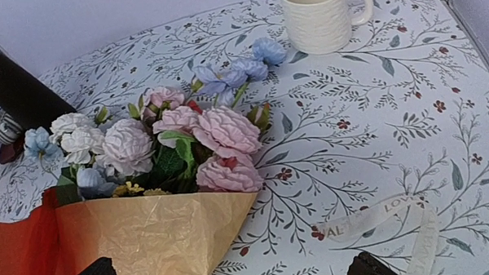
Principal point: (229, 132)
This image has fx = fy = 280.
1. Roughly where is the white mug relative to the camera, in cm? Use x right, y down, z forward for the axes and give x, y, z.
(11.7, -14.2, 32.6)
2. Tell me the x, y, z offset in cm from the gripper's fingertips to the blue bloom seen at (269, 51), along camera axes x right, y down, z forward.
(5.3, -16.1, 27.1)
